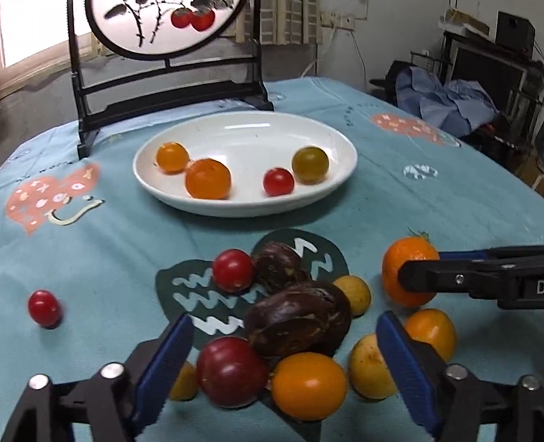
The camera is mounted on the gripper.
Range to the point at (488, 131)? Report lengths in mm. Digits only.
786

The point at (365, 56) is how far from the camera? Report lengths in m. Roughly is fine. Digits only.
1.21

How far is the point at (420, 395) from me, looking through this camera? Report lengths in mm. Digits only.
62

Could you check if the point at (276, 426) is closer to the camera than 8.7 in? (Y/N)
Y

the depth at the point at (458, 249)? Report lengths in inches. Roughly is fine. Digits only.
9

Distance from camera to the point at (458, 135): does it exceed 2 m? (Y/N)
N

